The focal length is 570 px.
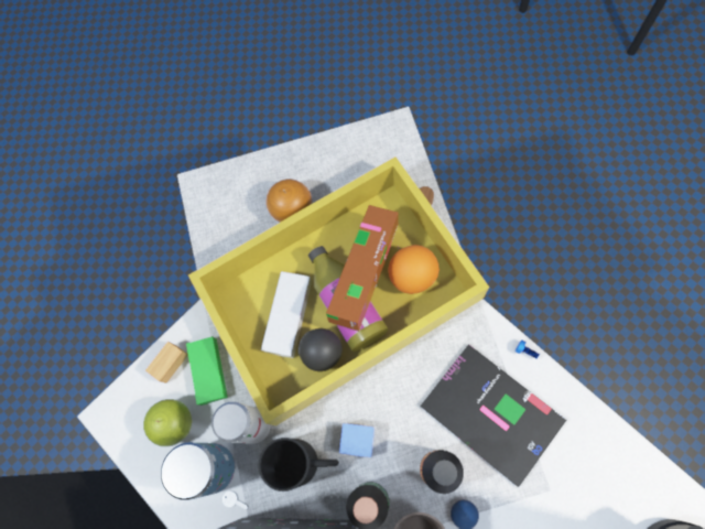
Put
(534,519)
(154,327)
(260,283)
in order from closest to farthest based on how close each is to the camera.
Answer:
(534,519)
(260,283)
(154,327)

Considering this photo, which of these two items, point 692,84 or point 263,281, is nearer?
point 263,281

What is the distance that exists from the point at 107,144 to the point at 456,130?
1149 millimetres

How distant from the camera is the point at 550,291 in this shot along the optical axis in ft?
5.343

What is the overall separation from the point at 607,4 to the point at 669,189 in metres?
0.686

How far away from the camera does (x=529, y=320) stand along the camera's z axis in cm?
160.8

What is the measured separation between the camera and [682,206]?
167.5cm

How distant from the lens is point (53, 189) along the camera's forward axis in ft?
6.108

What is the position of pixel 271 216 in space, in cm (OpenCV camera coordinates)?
(-14.1, -8.3, 99.1)

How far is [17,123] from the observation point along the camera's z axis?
1.952 metres

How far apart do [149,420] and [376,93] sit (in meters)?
1.360

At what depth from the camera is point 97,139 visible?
6.257 feet

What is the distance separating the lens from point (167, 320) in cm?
169.3

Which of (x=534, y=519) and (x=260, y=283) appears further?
(x=260, y=283)

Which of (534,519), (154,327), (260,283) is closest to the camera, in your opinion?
(534,519)

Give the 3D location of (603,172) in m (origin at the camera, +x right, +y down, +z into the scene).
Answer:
(0.759, -0.279, 1.728)

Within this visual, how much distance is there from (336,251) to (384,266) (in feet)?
0.280

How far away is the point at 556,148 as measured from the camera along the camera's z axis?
176.5cm

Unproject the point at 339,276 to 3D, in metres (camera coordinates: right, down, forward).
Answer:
(-0.020, 0.018, 0.879)

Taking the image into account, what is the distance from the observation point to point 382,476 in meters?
0.846

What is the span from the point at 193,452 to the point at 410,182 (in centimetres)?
51.1

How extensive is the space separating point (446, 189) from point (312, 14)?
810 millimetres
